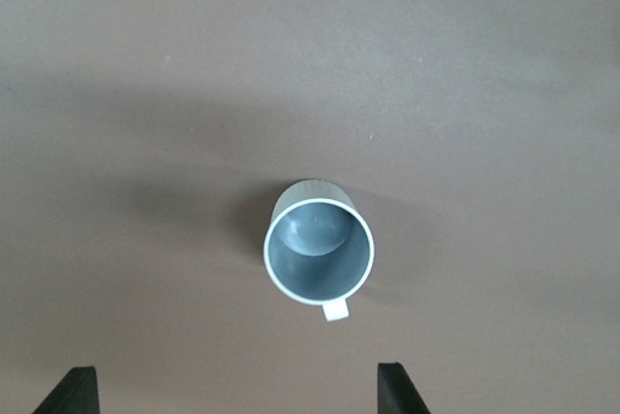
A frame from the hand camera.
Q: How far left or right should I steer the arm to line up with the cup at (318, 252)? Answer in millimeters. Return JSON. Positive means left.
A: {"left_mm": -57}
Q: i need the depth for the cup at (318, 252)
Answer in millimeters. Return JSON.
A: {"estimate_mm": 439}
